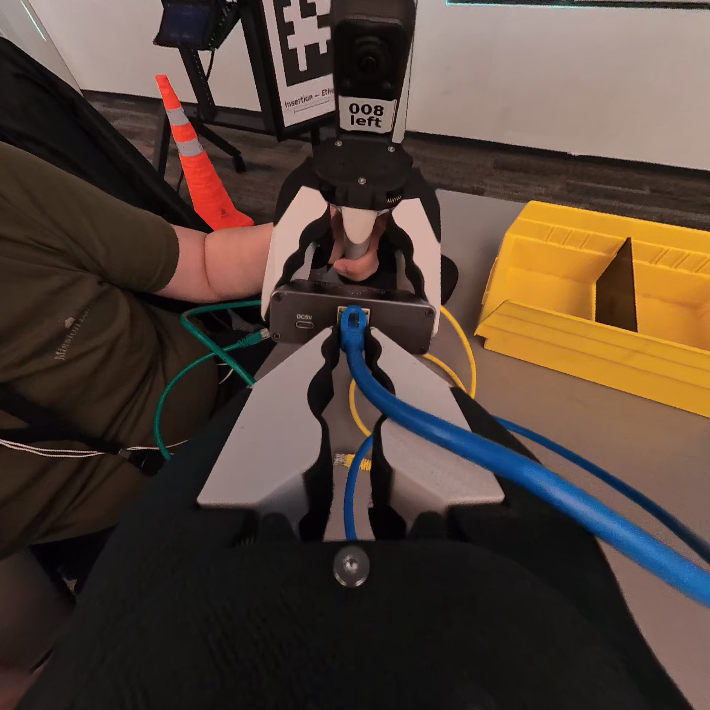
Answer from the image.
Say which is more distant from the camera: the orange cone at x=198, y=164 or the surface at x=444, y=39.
surface at x=444, y=39
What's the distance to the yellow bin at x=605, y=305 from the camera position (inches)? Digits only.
16.0
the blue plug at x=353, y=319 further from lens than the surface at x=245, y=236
No
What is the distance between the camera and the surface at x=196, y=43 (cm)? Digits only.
120.0
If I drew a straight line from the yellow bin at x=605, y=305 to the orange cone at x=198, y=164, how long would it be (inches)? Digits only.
71.3
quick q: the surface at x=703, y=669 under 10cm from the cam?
No
